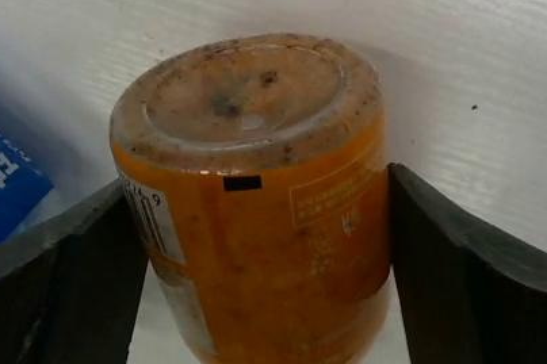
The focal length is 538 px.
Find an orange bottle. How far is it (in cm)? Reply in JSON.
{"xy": [261, 227], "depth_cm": 11.0}
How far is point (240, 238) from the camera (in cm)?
11.1
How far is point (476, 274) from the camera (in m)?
0.08
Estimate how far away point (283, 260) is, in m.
0.12
